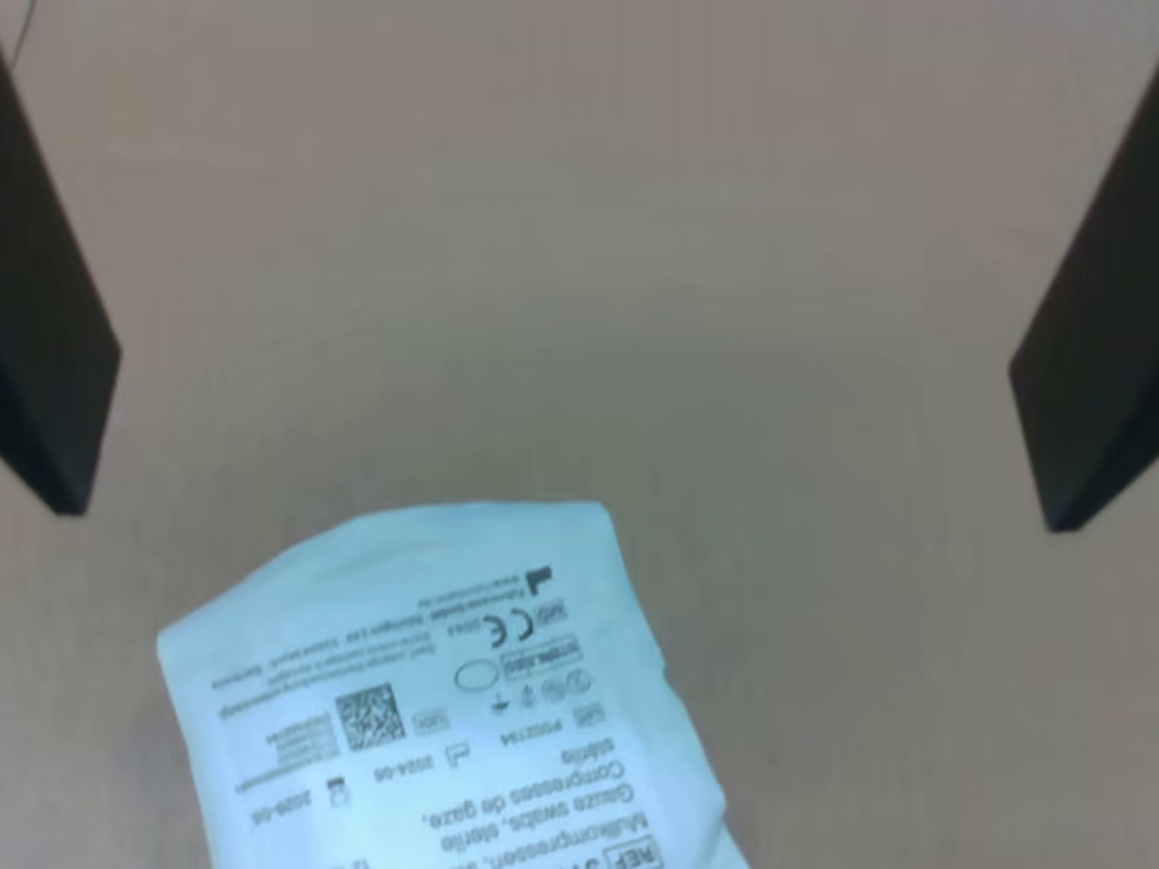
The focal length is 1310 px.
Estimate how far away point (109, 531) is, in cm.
22.7
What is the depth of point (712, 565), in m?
0.230
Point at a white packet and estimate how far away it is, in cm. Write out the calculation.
Pixel: (461, 797)
Endpoints: (209, 842), (697, 740)
Size in the image = sqrt((697 - 209)^2 + (842 - 740)^2) = 499 px
True size: about 7.0 cm
Depth = focal length * true size / size in the image = 1310 * 7.0 / 499 = 18.4 cm
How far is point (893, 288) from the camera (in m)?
0.261
